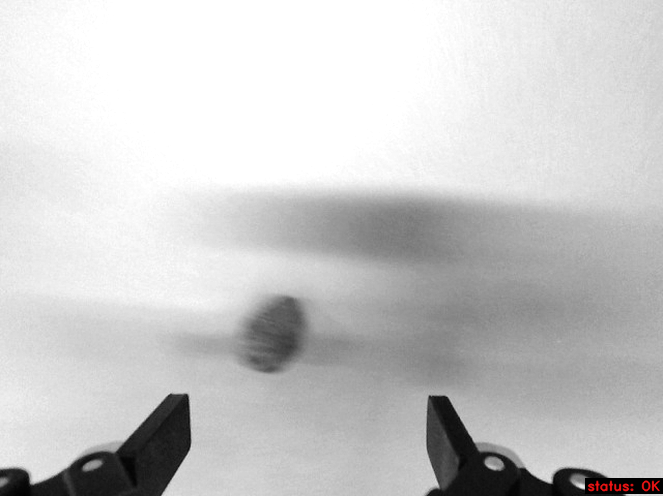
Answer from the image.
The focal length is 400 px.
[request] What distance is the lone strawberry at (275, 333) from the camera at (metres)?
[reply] 0.201 m.
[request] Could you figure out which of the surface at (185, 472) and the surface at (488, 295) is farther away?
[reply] The surface at (185, 472).
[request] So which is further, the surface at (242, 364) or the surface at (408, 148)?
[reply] The surface at (242, 364).
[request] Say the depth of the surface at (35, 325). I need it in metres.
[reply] 0.223 m.
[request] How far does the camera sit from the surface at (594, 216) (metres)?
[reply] 0.196 m.
